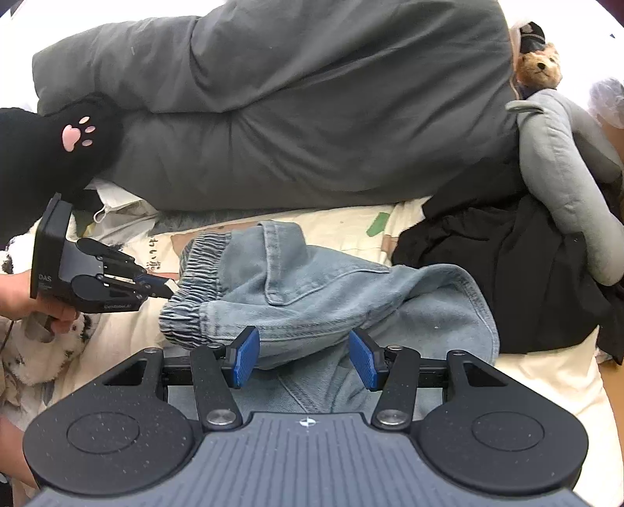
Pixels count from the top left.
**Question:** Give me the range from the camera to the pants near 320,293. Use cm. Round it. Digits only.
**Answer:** 25

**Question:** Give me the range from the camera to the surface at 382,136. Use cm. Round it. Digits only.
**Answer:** 35

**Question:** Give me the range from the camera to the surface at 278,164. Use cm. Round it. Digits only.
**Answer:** 43

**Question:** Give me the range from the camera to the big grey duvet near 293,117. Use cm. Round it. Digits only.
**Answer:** 38

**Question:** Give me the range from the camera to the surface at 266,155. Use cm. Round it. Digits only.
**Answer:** 42

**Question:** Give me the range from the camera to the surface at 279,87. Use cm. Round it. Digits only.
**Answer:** 36

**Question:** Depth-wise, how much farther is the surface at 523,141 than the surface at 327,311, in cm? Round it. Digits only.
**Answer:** 4

